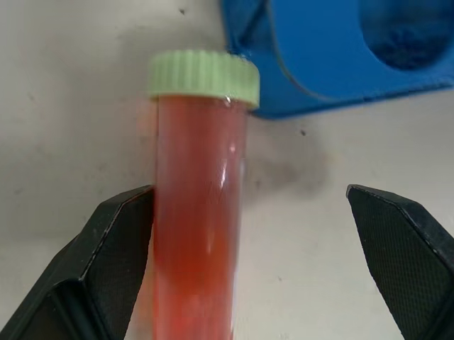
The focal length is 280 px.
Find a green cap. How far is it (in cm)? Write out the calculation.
Position in the image: (206, 74)
Opposite edges: (150, 71), (259, 82)
Size in pixels = √((259 − 150)² + (82 − 71)²) = 110 px
True size ≈ 3.4 cm
Distance from the camera = focal length × true size / size in pixels = 280 × 3.4 / 110 = 8.7 cm
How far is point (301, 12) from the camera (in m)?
0.07
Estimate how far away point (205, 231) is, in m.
0.09
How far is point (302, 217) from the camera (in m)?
0.12
